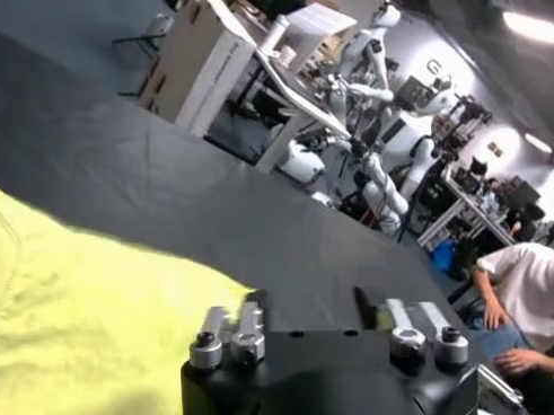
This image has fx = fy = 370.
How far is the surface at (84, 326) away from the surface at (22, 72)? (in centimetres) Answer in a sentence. As the crow flies, the surface at (84, 326) to the surface at (22, 72) is 35.9 cm.
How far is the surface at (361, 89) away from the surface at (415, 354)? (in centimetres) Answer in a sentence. As the crow flies, the surface at (361, 89) to the surface at (415, 354) is 285.5 cm.
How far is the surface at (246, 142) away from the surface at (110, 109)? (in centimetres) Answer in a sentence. As the crow flies, the surface at (246, 142) to the surface at (110, 109) is 261.6 cm.
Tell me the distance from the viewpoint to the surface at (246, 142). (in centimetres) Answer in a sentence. From the viewpoint of this photo, the surface at (246, 142) is 310.2 cm away.
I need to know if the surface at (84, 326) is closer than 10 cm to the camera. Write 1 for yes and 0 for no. 0
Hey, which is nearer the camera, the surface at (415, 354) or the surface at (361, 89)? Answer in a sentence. Weighing the surface at (415, 354) against the surface at (361, 89) for camera distance, the nearer is the surface at (415, 354).
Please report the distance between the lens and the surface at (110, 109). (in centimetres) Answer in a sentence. The surface at (110, 109) appears at a camera distance of 51.7 cm.
